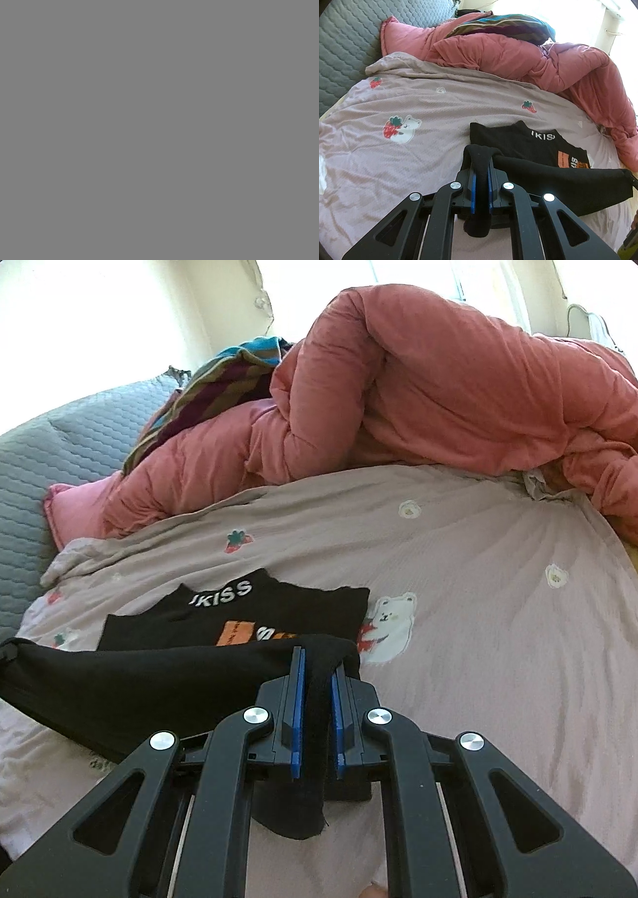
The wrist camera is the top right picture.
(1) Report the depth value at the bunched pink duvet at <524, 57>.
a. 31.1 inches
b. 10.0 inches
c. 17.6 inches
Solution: c
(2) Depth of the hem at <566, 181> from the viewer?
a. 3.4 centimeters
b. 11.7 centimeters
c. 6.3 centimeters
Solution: b
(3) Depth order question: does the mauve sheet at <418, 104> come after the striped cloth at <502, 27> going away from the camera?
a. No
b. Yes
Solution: a
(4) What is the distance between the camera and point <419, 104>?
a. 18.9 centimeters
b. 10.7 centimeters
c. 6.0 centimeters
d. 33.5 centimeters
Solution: d
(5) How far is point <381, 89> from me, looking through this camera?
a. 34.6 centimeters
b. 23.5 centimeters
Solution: a
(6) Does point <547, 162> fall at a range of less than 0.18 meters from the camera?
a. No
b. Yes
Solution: a
